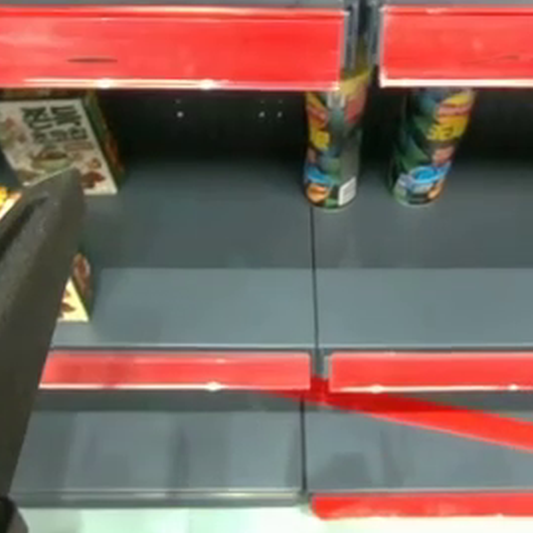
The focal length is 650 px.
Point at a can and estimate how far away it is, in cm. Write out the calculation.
Position in the image: (436, 106)
Endpoints: (396, 137), (454, 150)
Span in pixels = sqrt((454 - 396)^2 + (150 - 137)^2) = 59 px
True span ≈ 6.0 cm
Distance from the camera = focal length * true span / span in pixels = 650 * 6.0 / 59 = 66.1 cm
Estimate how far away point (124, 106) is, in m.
0.760
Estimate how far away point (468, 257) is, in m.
0.677
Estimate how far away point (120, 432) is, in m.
0.936
